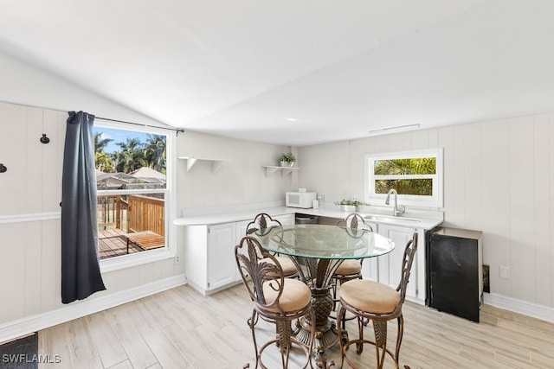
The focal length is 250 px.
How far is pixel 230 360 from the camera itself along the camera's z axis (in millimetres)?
1888

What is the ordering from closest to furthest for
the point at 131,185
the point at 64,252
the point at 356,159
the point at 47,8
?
the point at 47,8 → the point at 64,252 → the point at 131,185 → the point at 356,159

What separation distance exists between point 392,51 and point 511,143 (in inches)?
90.7

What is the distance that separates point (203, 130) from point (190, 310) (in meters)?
2.22

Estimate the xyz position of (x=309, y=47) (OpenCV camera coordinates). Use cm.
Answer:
(19, -78, 140)

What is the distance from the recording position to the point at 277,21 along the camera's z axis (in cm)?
126

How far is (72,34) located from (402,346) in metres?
3.43

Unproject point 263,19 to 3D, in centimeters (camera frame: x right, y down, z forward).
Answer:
(-7, -85, 126)

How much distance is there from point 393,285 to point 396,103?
2.07 meters

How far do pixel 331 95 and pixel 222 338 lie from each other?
229cm

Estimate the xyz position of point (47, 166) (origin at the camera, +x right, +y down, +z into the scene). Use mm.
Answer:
(-2189, -173, 2336)

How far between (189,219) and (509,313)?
3731 mm

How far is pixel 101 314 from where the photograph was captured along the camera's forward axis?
2.54 m

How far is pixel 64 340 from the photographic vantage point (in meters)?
2.12

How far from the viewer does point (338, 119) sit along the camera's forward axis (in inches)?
107

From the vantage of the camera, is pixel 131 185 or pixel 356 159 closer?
pixel 131 185

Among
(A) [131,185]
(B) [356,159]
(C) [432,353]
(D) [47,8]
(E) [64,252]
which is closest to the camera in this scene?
(D) [47,8]

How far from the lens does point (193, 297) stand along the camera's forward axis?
2902 mm

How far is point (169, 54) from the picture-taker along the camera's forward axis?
5.57 ft

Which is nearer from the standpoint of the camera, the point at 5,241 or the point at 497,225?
the point at 5,241

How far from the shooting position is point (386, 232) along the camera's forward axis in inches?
116

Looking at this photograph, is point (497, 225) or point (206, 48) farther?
point (497, 225)

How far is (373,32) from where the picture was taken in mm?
1210
